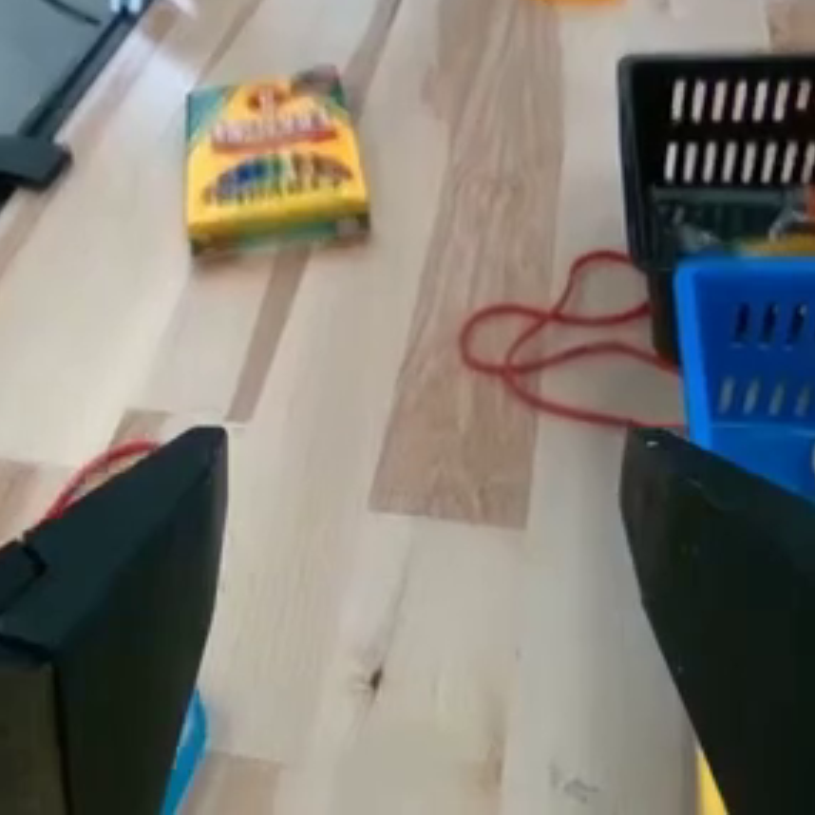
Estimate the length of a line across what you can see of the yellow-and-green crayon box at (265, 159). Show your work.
Real span ~ 7.2 cm
Opposite edges: (185, 169), (358, 148)
Apparent span = sqrt((358 - 185)**2 + (169 - 148)**2) = 174 px
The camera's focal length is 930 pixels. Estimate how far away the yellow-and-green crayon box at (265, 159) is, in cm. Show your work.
Depth = focal length * real span / apparent span = 930 * 7.2 / 174 = 38.5 cm
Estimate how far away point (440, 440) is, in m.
0.286
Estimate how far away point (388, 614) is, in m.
0.248
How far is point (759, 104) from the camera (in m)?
0.324
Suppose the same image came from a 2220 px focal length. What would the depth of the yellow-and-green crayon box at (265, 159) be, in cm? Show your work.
Depth = focal length * real span / apparent span = 2220 * 7.2 / 174 = 91.9 cm
